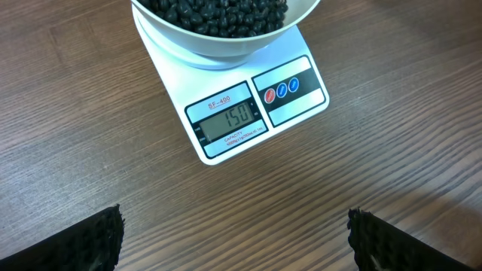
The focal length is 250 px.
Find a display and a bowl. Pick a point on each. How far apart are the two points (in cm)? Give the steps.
Display: at (233, 117), depth ≈ 24.1 cm
Bowl: at (212, 46), depth ≈ 17.0 cm
Gap in the image plane ≈ 4.6 cm
Depth gap = 24.1 - 17.0 = 7.1 cm
Total distance = sqrt(gap in the image plane^2 + depth gap^2) = sqrt(4.6^2 + 7.1^2) = 8.5 cm
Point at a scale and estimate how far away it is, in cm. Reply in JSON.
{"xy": [245, 96], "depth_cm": 24.3}
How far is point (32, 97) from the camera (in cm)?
22.9
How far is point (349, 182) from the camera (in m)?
0.28
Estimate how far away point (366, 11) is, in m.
0.30
